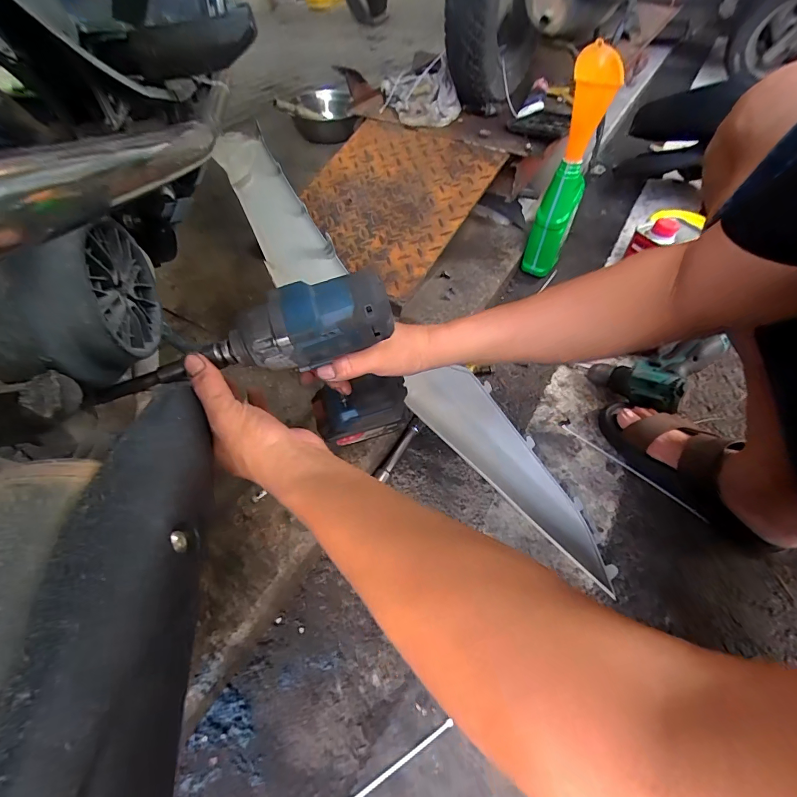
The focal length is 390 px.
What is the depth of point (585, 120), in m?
0.709
